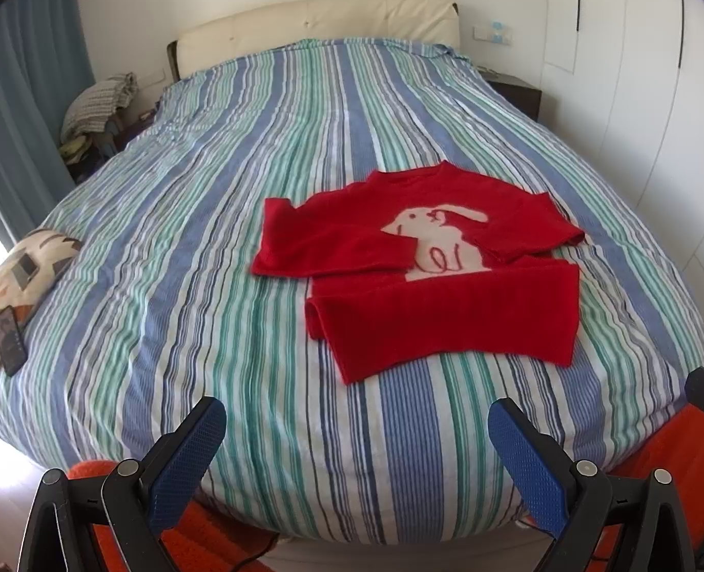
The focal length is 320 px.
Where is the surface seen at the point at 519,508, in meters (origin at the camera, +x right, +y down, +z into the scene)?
(0.193, 0.251, 0.257)

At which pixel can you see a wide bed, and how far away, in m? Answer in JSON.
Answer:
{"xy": [236, 236], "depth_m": 0.503}

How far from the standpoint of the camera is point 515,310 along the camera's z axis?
34.1cm

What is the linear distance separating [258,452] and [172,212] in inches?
21.18

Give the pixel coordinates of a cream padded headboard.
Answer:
(318, 26)

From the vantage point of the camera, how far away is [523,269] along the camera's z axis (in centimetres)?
37.0

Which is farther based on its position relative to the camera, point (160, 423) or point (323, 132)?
point (323, 132)

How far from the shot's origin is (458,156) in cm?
62.5

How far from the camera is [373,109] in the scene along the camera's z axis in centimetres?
94.9

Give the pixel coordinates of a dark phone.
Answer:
(9, 339)

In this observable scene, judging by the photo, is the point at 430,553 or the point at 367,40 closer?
the point at 430,553

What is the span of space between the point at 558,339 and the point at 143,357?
0.534m

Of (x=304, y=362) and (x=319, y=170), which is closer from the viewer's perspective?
(x=304, y=362)

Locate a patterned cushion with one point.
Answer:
[21, 272]

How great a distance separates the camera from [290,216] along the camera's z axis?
0.450m

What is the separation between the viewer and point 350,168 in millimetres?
616

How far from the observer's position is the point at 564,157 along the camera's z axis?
61.7 cm

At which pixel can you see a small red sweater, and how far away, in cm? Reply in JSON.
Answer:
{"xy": [426, 272], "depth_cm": 40.5}

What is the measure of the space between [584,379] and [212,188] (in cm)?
75.9

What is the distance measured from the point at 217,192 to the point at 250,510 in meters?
0.596

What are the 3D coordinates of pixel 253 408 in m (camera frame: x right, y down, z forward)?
(-0.105, 0.128, 0.306)

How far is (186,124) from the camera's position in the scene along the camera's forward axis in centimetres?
116.9
